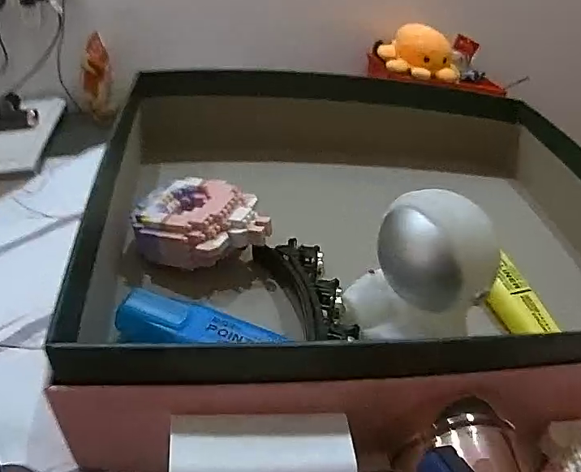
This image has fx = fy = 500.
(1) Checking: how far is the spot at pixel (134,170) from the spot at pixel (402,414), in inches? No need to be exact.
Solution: 8 in.
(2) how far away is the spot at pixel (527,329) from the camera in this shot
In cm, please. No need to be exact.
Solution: 20 cm.
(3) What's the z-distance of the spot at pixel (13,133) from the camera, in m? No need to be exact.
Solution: 0.97 m.
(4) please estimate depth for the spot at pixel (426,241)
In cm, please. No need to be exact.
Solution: 16 cm.
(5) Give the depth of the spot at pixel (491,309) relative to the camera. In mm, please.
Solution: 222 mm.
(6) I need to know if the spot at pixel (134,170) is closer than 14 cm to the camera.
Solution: No.
